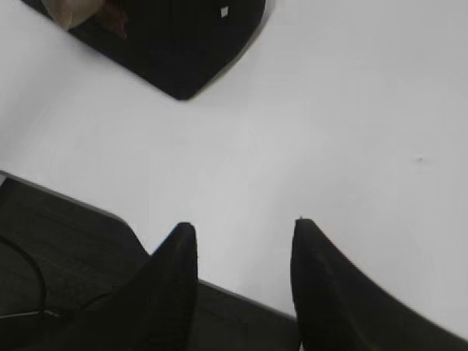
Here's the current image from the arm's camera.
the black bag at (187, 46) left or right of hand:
left
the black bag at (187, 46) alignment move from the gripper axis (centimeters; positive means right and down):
-5.0, -3.2
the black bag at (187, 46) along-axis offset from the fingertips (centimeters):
27.8
